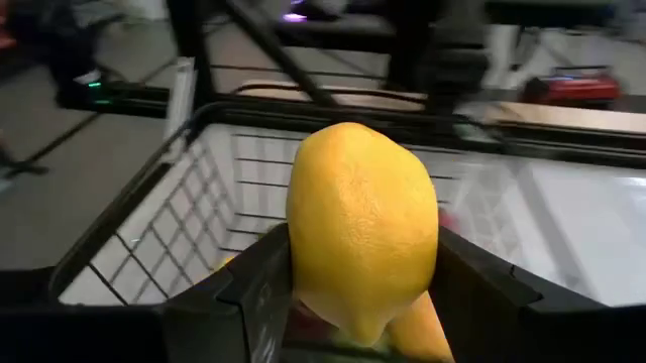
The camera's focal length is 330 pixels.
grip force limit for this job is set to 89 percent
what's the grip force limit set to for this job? the grip force limit is set to 89 percent.
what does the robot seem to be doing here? picking up a fruit
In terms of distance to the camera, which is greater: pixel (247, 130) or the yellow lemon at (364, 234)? pixel (247, 130)
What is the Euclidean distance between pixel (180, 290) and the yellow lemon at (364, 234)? 27.0cm
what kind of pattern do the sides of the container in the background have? they have an open wire grid pattern.
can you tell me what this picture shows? a dark gripper is holding a yellow, lemon-like fruit above a black wire basket with a few other things in it, in a blurry indoor workspace.
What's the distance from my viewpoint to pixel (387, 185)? 8.9cm
